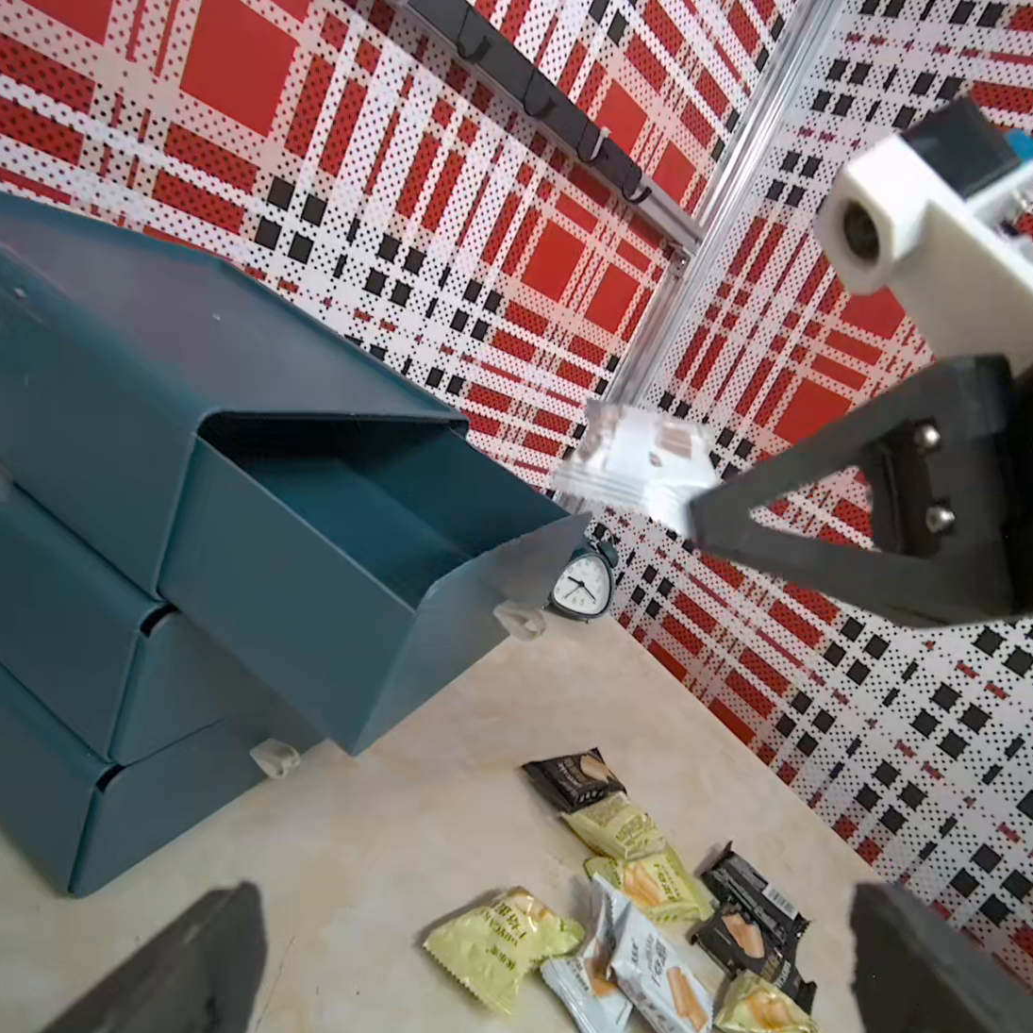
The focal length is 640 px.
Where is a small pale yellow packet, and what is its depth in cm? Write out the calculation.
Pixel: (494, 941)
Opposite edges: (461, 983), (540, 902)
Size in the image = sqrt((540 - 461)**2 + (983 - 902)**2) = 113 px
Actual size ~ 5.8 cm
Depth = focal length * actual size / size in the image = 640 * 5.8 / 113 = 32.8 cm
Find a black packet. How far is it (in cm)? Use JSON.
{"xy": [575, 780], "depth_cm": 49.6}
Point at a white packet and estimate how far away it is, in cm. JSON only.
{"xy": [658, 980], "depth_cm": 35.9}
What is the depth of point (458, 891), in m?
0.39
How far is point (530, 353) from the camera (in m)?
0.82
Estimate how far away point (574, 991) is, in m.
0.35
